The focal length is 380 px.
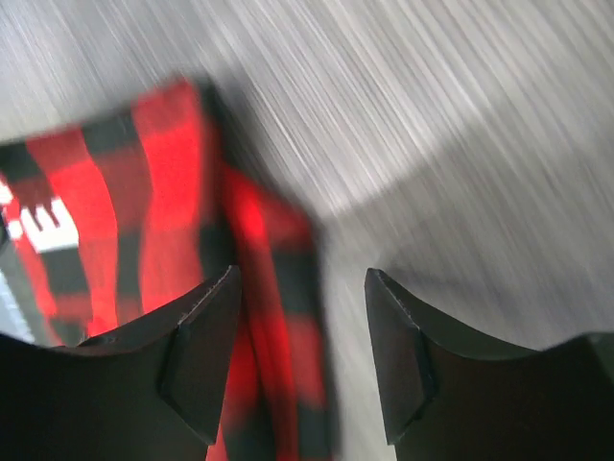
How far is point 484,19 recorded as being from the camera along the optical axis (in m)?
0.111

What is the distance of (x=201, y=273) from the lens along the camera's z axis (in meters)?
0.164

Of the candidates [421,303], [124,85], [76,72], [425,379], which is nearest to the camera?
[425,379]

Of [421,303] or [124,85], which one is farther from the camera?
[124,85]

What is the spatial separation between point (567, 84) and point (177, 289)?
0.162 meters

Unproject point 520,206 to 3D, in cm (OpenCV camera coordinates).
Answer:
(6.7, -0.7, 11.7)

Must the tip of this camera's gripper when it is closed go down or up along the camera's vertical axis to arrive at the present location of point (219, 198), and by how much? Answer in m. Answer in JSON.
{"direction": "up", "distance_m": 0.032}

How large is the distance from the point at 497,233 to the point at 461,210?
13 millimetres

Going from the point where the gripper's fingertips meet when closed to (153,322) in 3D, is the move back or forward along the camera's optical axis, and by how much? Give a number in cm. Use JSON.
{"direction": "back", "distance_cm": 6.2}

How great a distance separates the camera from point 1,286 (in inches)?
18.70

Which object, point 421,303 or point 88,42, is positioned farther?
point 88,42

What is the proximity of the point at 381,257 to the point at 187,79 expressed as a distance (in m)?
0.132

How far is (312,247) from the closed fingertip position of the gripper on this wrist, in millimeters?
22

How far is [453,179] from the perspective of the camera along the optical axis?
127 millimetres

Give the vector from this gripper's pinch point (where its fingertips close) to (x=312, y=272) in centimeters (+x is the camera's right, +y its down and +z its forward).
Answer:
(0.5, 0.1, 2.0)

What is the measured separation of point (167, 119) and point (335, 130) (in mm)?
75

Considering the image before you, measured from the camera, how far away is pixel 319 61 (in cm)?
14.5

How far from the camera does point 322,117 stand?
150 mm

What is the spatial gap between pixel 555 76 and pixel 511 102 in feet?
0.040

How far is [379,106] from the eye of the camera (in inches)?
5.34

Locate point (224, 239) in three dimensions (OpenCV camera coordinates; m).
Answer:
(-0.037, 0.004, 0.167)

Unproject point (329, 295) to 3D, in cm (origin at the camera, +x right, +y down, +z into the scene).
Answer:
(1.0, 3.0, 17.1)

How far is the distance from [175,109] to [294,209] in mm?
67

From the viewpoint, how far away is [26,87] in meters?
0.299

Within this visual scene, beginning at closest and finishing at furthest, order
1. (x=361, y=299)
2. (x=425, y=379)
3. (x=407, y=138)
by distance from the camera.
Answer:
(x=425, y=379) → (x=407, y=138) → (x=361, y=299)

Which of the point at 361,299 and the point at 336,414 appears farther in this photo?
the point at 336,414

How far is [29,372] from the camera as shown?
0.042m
